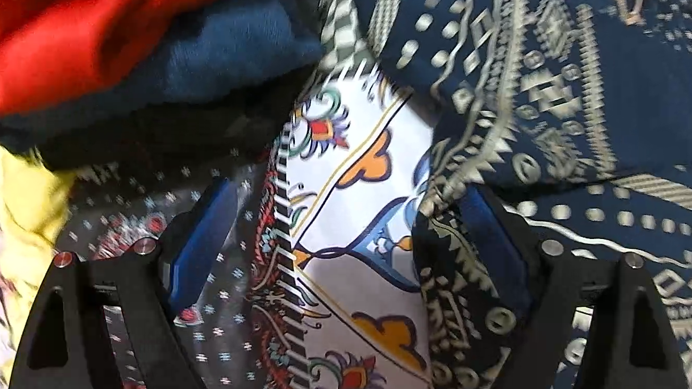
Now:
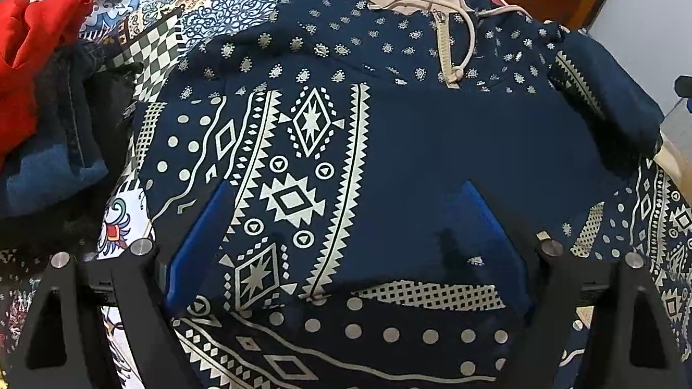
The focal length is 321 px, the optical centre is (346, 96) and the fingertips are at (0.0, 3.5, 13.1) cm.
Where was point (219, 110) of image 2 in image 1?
[470, 0]
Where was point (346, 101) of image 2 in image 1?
[574, 17]
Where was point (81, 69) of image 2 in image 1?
out of view
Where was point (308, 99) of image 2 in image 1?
[548, 6]
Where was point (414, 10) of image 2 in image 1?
out of view
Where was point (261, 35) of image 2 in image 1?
out of view
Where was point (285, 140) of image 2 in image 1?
[535, 39]
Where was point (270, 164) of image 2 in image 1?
[526, 59]
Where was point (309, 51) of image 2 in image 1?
out of view
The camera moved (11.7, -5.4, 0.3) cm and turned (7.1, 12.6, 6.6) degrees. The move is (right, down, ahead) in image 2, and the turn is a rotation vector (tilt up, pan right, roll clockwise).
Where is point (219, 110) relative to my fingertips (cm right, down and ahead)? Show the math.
In image 1: (470, 0)
Lens distortion: too large to triangulate
Depth ~ 21.1 cm
Right of the camera ~ -8.8 cm
Down from the camera ~ 1.0 cm
From the fingertips = (right, down, depth) - fingertips = (-8.8, 1.0, 21.1) - (0.0, 3.5, 13.1) = (-8.8, -2.5, 8.0) cm
Between the fingers? no
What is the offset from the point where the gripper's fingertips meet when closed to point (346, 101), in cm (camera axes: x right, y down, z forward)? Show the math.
In image 1: (574, 17)
Lens distortion: too large to triangulate
Depth ~ 22.4 cm
Right of the camera = (x - centre x) * depth / focal length = (346 - 346) * 22.4 / 321 = 0.0 cm
Down from the camera = (y - centre y) * depth / focal length = (101 - 96) * 22.4 / 321 = 0.3 cm
From the fingertips = (right, down, depth) - fingertips = (0.0, 0.3, 22.4) - (0.0, 3.5, 13.1) = (0.0, -3.2, 9.3) cm
Between the fingers? no
